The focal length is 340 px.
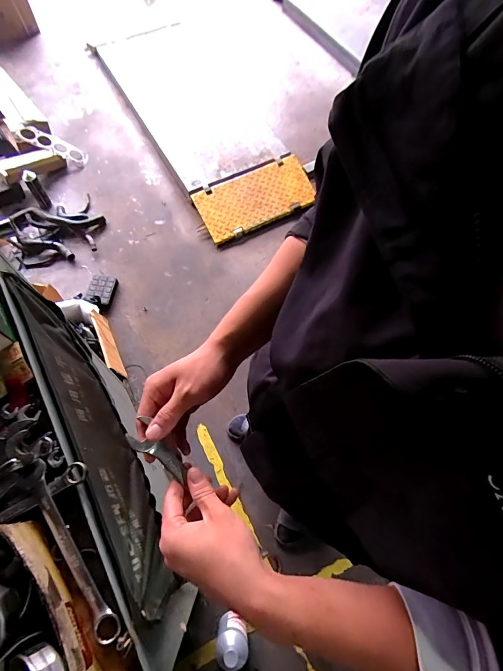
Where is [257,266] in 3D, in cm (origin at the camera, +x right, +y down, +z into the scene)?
(2.7, -34.6, 178.2)

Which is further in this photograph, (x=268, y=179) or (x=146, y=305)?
(x=268, y=179)

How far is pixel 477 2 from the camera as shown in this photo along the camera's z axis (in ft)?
0.570

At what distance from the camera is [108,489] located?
449mm

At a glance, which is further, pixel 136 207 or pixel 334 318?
pixel 136 207

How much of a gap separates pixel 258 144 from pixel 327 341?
2.080 m

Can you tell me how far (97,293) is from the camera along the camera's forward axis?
1.625 metres

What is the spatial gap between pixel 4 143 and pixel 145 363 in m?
1.805

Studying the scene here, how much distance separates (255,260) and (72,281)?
3.080ft

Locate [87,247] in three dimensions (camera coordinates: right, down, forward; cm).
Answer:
(-89.0, -46.5, 182.6)

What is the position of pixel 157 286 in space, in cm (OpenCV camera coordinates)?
(-48.7, -24.2, 173.8)

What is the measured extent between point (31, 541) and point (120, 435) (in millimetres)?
251

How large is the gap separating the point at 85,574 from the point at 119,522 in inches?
2.90

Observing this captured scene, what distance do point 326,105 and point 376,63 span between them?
8.480 feet

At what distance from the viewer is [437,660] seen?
24.7 centimetres

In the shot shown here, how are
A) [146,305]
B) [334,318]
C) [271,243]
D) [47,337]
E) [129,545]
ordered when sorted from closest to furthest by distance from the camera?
[334,318]
[129,545]
[47,337]
[146,305]
[271,243]

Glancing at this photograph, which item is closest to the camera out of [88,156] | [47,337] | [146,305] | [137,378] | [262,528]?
[47,337]

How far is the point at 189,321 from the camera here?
1.604 meters

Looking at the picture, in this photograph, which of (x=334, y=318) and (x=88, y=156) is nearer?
(x=334, y=318)

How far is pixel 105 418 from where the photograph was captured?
57.2 centimetres

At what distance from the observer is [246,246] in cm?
185.2

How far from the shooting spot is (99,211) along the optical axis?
1.960 m

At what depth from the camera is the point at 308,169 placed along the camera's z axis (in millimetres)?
2104
